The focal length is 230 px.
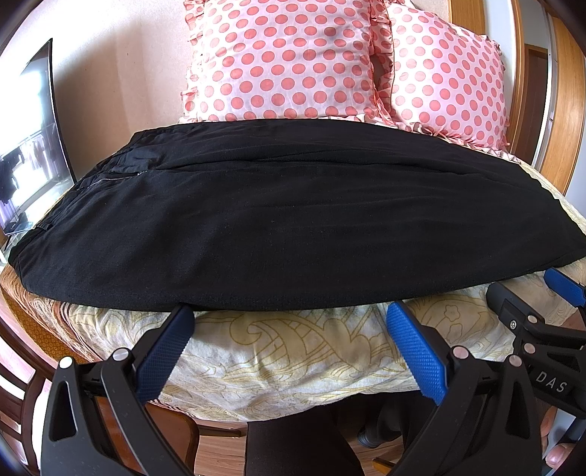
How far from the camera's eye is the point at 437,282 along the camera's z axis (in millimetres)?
121

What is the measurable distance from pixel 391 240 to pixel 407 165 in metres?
0.135

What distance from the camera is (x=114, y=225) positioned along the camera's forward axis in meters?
0.165

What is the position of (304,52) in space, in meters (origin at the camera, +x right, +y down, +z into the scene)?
(0.025, -0.398, 0.379)

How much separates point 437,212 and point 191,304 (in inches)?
8.11

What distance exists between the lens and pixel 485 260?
0.428ft

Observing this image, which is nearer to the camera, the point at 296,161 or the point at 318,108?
the point at 296,161

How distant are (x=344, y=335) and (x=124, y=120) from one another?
849 mm

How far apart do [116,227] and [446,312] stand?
261 mm

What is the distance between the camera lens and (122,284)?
0.116 m

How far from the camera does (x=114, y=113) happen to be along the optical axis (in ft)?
1.687

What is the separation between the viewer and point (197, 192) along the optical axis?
0.650ft

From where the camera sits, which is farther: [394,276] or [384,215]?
[384,215]

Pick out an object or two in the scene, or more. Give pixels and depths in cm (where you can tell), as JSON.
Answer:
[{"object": "cream patterned cloth", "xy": [293, 353], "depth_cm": 10.2}, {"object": "mirror", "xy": [33, 139]}]

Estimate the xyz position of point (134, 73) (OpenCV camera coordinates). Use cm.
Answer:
(-48.8, -51.2, 44.4)

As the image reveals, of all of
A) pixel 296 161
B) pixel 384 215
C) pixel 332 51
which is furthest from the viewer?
pixel 332 51

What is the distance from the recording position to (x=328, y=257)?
144mm

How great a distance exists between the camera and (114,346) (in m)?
0.103
